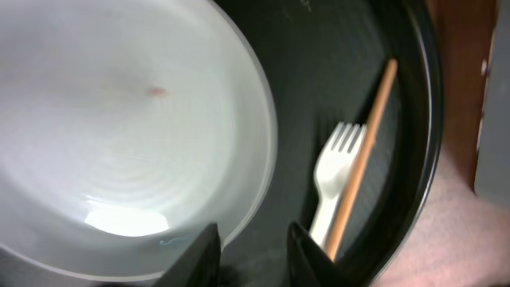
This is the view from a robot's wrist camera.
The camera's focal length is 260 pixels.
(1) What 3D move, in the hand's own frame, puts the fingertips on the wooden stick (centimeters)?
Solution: 8.4 right, then 3.9 up, then 9.4 forward
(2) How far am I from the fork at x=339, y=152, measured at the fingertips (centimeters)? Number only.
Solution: 10.8
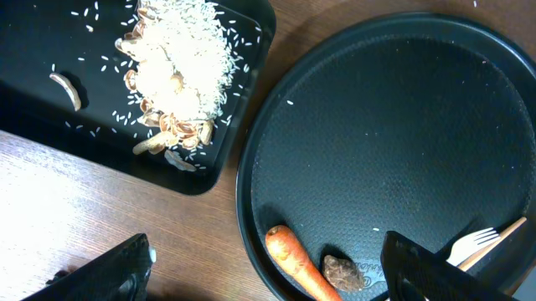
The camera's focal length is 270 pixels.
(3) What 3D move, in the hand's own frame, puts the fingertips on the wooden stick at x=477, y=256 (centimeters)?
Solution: 25.0 right, then 18.2 down, then 16.3 forward
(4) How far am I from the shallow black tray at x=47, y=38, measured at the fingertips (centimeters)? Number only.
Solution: 29.7
